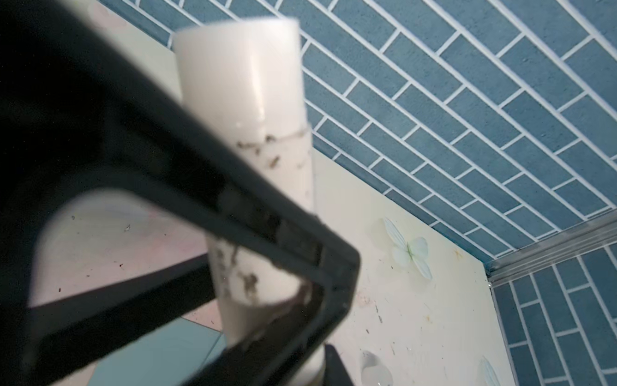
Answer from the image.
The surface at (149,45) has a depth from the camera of 0.440 m.
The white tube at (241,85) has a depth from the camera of 0.051 m.
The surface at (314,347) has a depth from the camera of 0.062 m.
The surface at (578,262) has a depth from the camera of 0.612 m.
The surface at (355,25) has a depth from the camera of 0.437 m.
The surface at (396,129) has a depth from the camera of 0.536 m.
